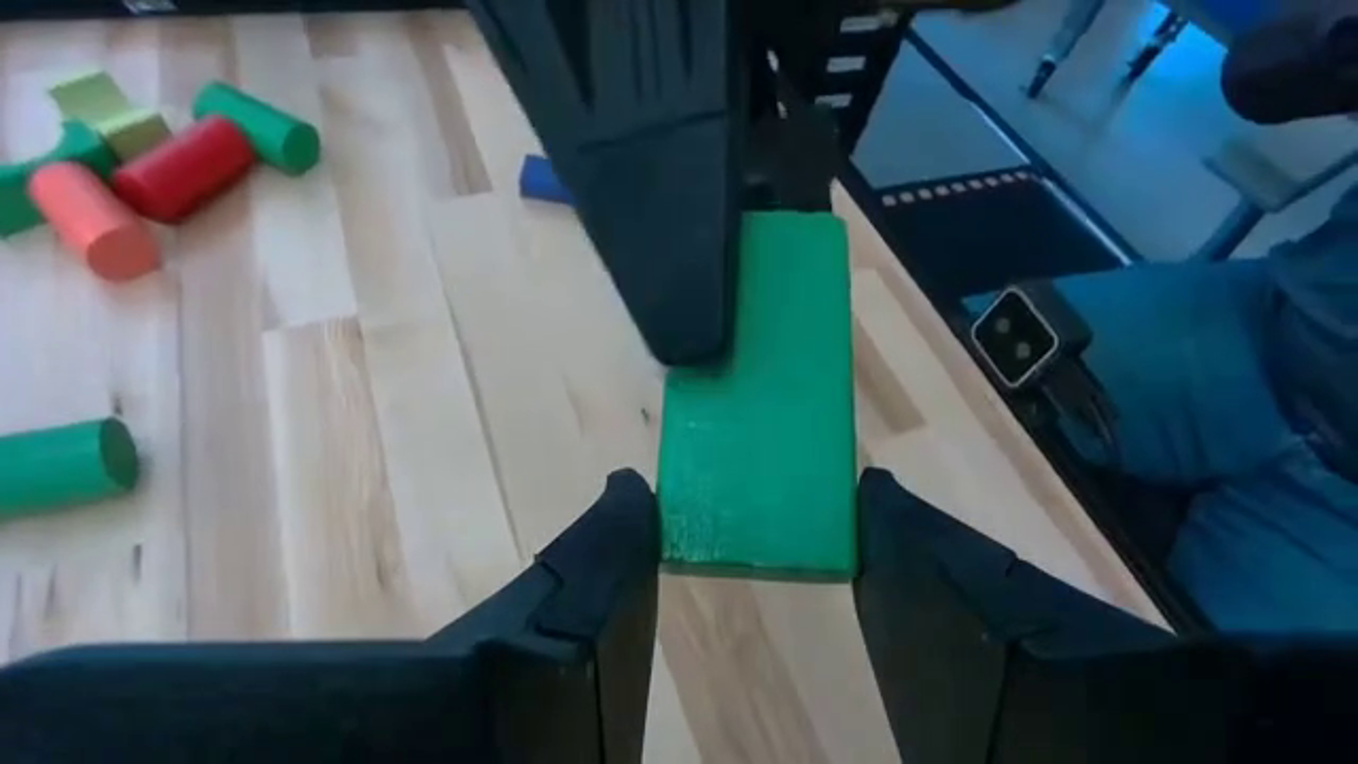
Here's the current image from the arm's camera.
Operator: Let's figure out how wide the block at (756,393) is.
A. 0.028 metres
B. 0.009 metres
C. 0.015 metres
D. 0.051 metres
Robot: A.
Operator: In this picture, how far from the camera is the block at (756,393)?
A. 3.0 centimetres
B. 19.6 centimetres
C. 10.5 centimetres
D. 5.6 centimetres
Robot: C.
